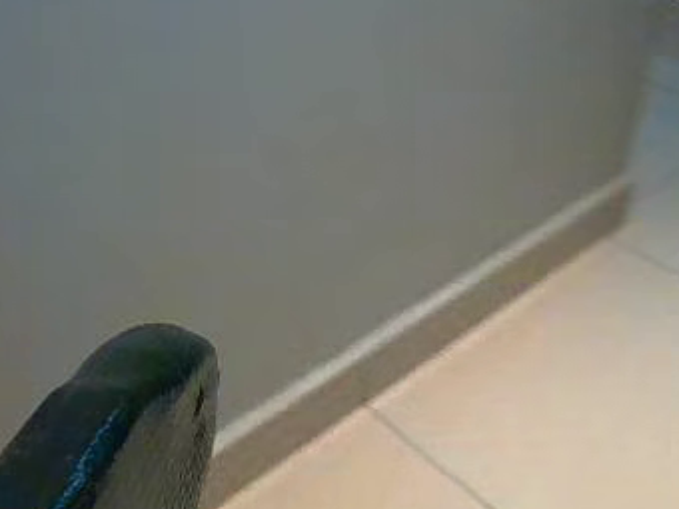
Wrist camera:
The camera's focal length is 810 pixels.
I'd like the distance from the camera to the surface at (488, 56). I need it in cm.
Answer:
The camera is 87.5 cm from the surface at (488, 56).
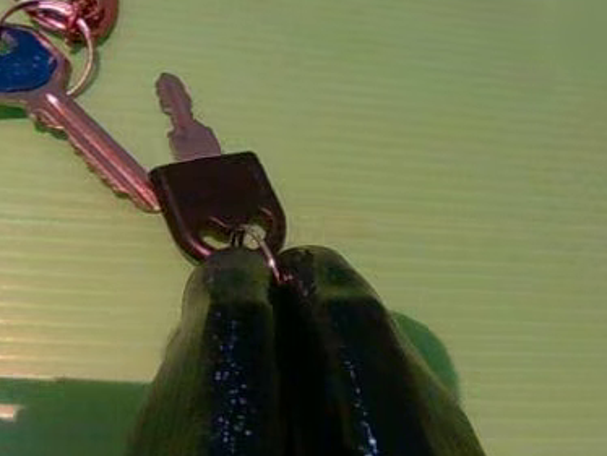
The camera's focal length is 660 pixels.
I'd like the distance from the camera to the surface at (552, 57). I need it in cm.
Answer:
The camera is 16.4 cm from the surface at (552, 57).
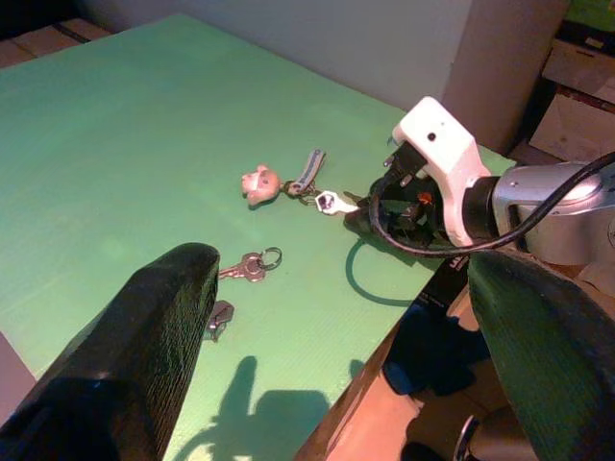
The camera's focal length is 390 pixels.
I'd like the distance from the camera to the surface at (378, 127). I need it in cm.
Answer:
The camera is 47.5 cm from the surface at (378, 127).
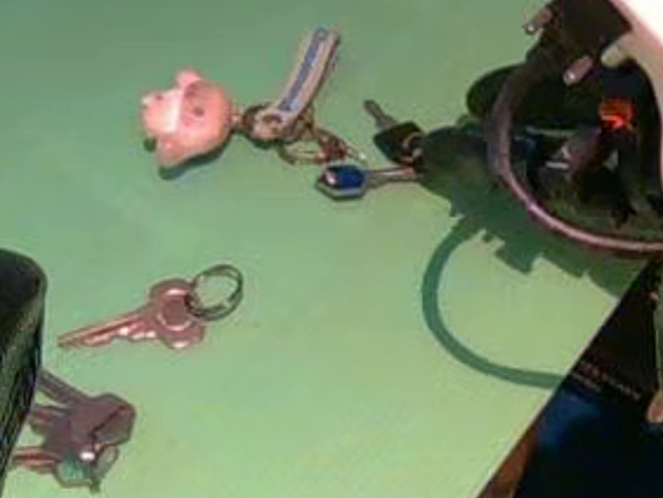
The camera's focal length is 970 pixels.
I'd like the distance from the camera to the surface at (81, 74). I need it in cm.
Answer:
The camera is 42.3 cm from the surface at (81, 74).
